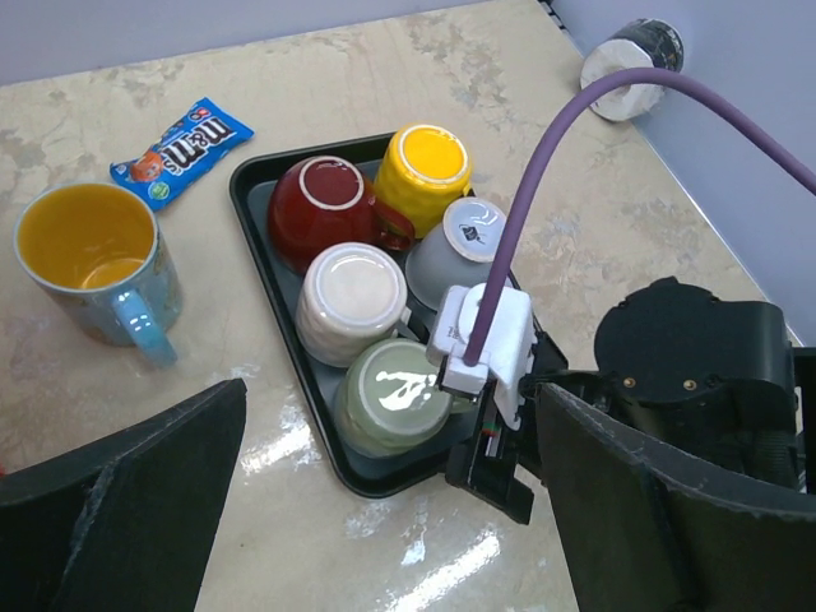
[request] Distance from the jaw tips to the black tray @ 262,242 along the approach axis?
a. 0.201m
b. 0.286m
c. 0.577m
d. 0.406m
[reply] b
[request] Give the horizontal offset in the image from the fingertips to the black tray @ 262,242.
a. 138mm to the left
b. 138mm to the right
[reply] a
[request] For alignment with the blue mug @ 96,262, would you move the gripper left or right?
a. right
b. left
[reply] b
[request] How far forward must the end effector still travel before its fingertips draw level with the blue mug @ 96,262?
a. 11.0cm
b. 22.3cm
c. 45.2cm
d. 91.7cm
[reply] b
